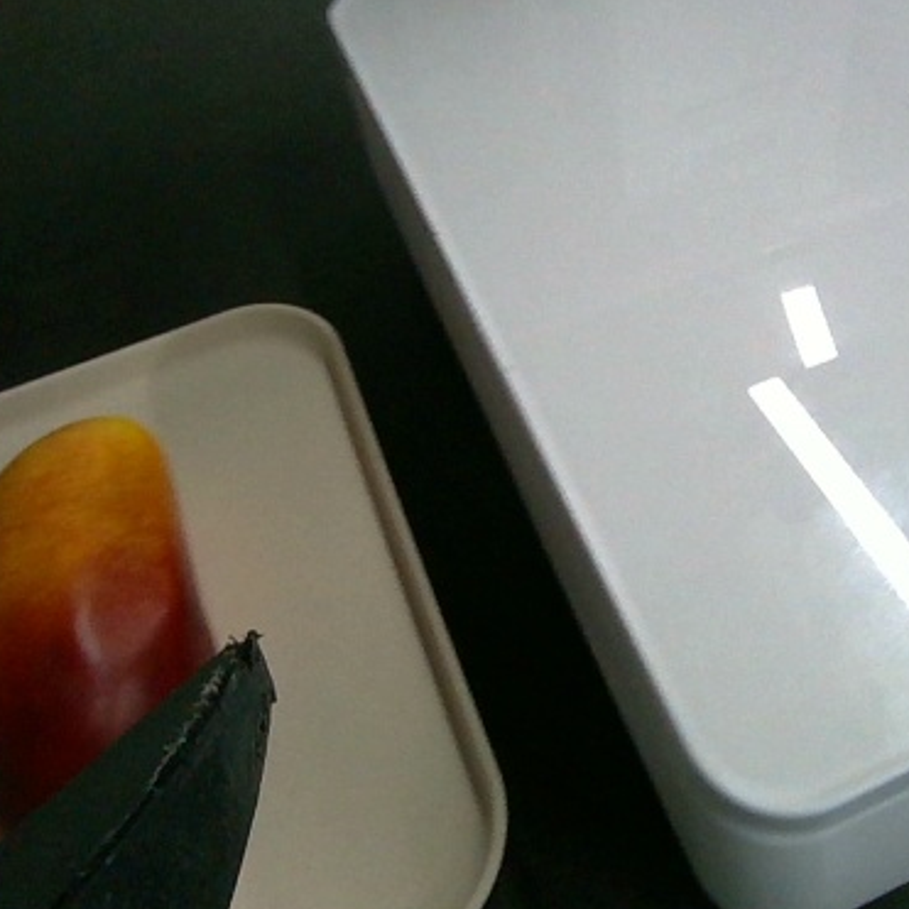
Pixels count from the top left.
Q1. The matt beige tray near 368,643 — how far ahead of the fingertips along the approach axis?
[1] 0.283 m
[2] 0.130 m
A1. [2]

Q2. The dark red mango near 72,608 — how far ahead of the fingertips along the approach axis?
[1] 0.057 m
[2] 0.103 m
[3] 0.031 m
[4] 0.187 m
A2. [2]

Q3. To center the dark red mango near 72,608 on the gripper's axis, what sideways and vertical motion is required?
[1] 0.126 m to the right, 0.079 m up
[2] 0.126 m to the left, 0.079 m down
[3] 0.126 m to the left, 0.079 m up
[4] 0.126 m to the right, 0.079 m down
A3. [2]

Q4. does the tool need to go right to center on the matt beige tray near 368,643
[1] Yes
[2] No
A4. [2]

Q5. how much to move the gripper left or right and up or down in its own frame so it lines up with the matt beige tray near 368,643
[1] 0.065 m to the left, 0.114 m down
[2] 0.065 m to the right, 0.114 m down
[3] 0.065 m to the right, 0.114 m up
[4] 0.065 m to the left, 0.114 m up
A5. [1]

